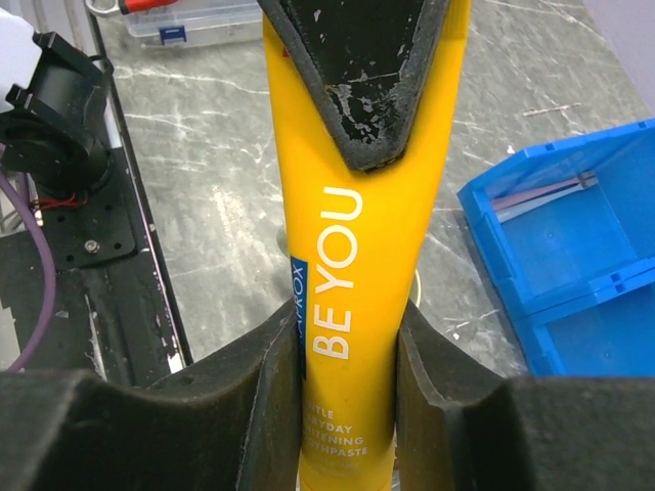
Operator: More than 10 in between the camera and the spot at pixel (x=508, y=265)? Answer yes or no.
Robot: Yes
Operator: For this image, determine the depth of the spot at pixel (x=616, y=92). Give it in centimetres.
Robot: It's about 62.7 cm away.
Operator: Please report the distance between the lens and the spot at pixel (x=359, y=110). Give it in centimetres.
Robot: Maybe 8.4 cm.
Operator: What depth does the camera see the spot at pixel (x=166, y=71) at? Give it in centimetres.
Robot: The camera is 51.3 cm from the spot at pixel (x=166, y=71).
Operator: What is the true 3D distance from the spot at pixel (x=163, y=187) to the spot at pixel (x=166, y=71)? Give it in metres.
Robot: Just about 0.144 m.
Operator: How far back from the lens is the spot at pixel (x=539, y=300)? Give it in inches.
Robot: 16.4 in or so.
